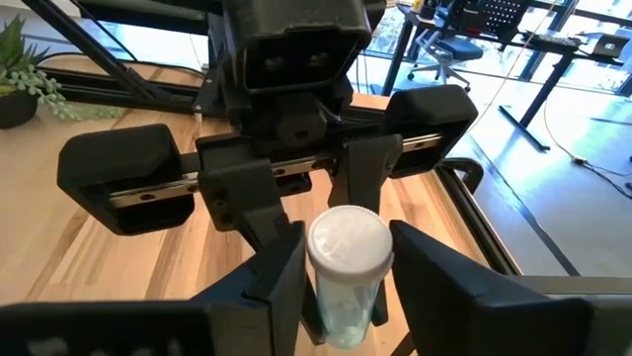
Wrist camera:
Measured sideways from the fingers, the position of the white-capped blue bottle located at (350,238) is 0.002 meters to the left.
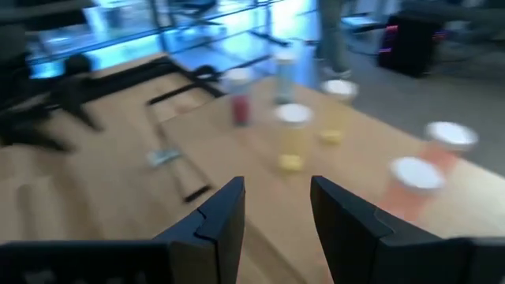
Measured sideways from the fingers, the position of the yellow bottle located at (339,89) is 0.064 meters to the right.
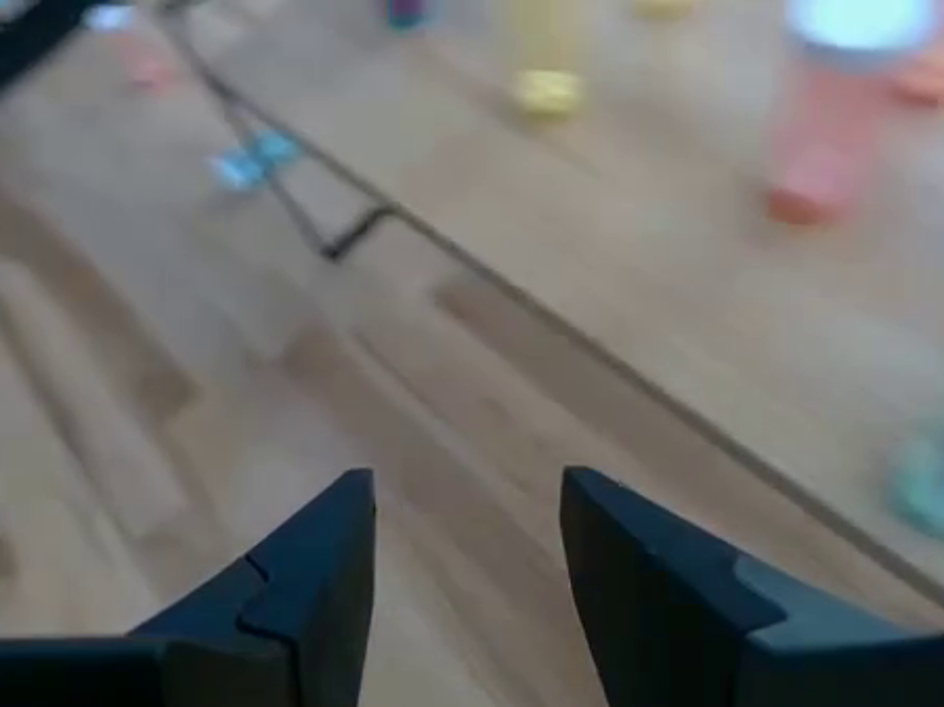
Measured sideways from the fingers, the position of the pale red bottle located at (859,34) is 0.085 meters to the right.
